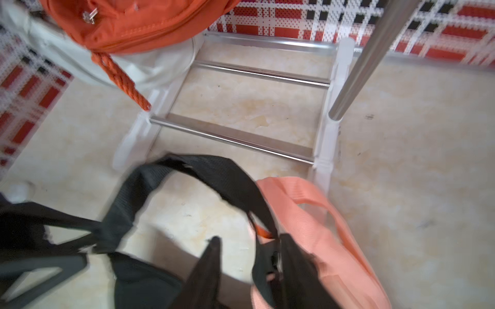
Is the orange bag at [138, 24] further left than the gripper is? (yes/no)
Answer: Yes
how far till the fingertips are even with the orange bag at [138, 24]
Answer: 6 inches
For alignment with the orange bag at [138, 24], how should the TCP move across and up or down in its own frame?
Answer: Left: 5 inches, up: 5 inches
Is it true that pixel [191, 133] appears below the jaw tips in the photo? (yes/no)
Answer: No
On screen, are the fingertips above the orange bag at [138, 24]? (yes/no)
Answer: No
